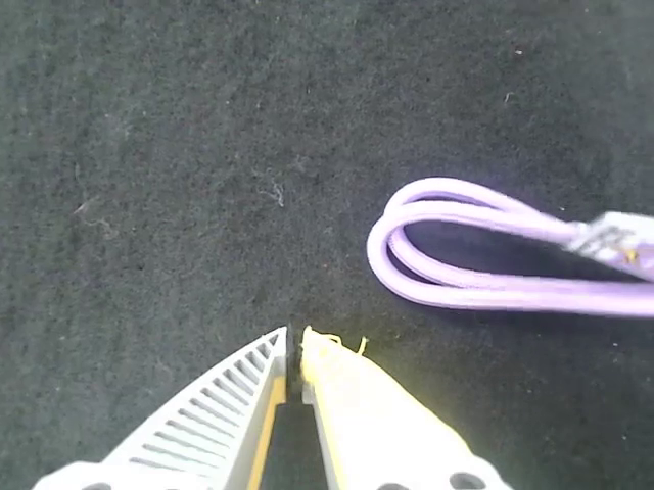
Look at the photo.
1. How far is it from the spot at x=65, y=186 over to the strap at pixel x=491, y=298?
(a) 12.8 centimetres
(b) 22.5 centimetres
a
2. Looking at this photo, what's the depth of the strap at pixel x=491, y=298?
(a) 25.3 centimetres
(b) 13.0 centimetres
b
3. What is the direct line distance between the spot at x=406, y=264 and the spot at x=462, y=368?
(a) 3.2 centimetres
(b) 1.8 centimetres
a
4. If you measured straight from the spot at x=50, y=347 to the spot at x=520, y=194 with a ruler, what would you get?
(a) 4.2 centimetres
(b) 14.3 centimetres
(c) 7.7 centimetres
b
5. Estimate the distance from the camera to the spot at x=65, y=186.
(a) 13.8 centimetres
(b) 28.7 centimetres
a
